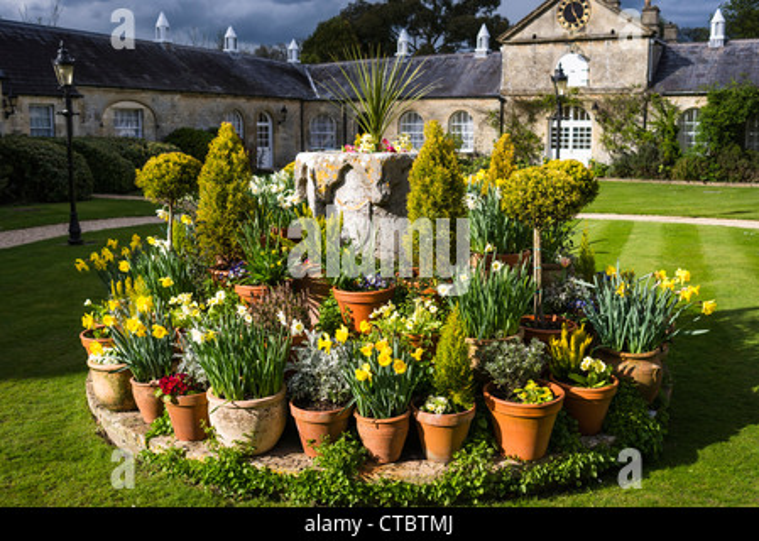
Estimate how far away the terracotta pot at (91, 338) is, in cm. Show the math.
Opposite edges: (83, 347), (111, 338)
Real size ≈ 23.5 cm
Size in the image = sqrt((111 - 83)^2 + (347 - 338)^2) = 29 px
Focal length ≈ 670 px
Depth = focal length * real size / size in the image = 670 * 23.5 / 29 = 542.9 cm
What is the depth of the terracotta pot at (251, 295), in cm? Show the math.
Opposite edges: (234, 289), (268, 290)
Real size ≈ 28.5 cm
Size in the image = sqrt((268 - 234)^2 + (290 - 289)^2) = 34 px
Depth = focal length * real size / size in the image = 670 * 28.5 / 34 = 561.6 cm
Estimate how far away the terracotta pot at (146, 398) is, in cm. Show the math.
Opposite edges: (134, 379), (148, 424)
Real size ≈ 33.1 cm
Size in the image = sqrt((148 - 134)^2 + (424 - 379)^2) = 47 px
Depth = focal length * real size / size in the image = 670 * 33.1 / 47 = 471.9 cm
